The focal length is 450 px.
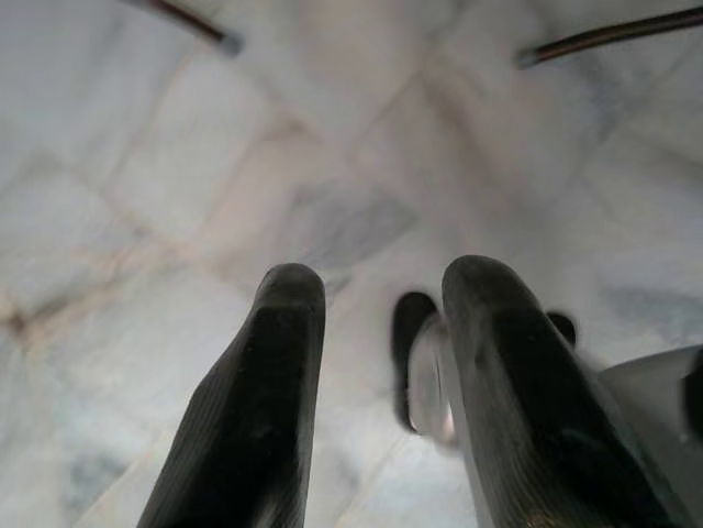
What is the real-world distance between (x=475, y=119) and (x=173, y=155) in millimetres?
443

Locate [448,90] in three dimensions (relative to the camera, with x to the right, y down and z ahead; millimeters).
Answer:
(138, -253, 654)

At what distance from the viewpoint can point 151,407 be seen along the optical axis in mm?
646

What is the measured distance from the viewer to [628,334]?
656 millimetres

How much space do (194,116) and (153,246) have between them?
0.198 metres

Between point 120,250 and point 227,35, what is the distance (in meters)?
0.341

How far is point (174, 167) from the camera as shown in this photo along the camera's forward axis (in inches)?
25.34

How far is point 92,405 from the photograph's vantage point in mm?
644

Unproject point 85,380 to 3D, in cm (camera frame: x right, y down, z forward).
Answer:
(-39.1, 17.0, 64.4)

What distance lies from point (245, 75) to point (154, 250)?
0.935ft

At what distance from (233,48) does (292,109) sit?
0.122 metres

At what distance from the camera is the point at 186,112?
64.4 centimetres

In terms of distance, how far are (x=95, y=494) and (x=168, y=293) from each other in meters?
0.312

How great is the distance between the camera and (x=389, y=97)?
2.137ft

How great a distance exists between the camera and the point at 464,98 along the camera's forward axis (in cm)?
65.5

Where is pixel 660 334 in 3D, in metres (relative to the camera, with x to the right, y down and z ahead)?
(0.454, 0.107, 0.658)

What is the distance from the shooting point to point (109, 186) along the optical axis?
0.643 metres

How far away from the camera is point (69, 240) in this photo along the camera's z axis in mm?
642
